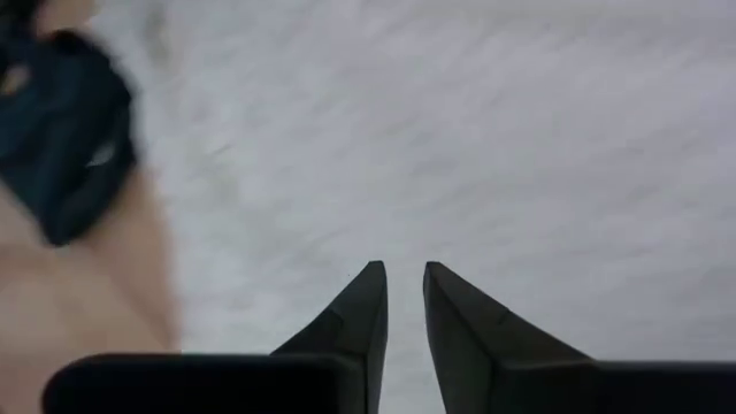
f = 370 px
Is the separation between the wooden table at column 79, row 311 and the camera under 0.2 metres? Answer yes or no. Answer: No
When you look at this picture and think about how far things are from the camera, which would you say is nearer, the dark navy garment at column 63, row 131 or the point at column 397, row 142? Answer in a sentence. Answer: When the dark navy garment at column 63, row 131 and the point at column 397, row 142 are compared by distance to the camera, the closer is the point at column 397, row 142.
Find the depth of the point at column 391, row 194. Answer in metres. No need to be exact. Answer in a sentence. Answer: In this image, the depth of the point at column 391, row 194 is roughly 0.23 metres.
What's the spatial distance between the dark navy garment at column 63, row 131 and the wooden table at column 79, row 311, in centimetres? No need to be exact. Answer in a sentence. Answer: distance from the dark navy garment at column 63, row 131 to the wooden table at column 79, row 311 is roughly 16 centimetres
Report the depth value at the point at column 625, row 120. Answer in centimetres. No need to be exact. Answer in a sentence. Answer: The distance from the camera to the point at column 625, row 120 is 19 centimetres.
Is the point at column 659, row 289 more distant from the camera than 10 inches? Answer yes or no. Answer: No
